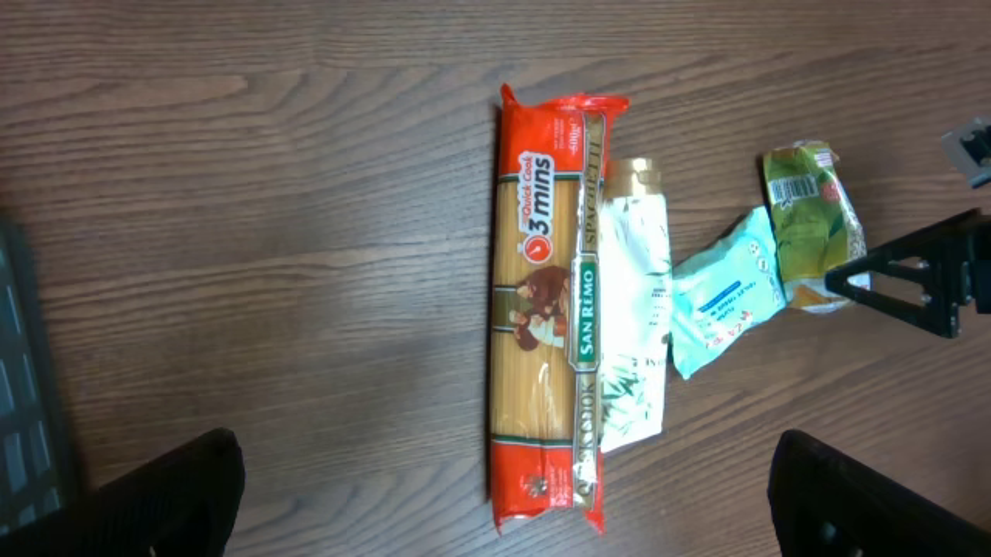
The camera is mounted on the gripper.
Q: What is the projected distance from the fingertips to the spaghetti packet near (545, 466) along the approach direction? Reply in plain English.
A: Roughly 178 mm ahead of the tips.
Q: Does the spaghetti packet near (545, 466) appear on the right-hand side relative to the gripper?
A: Yes
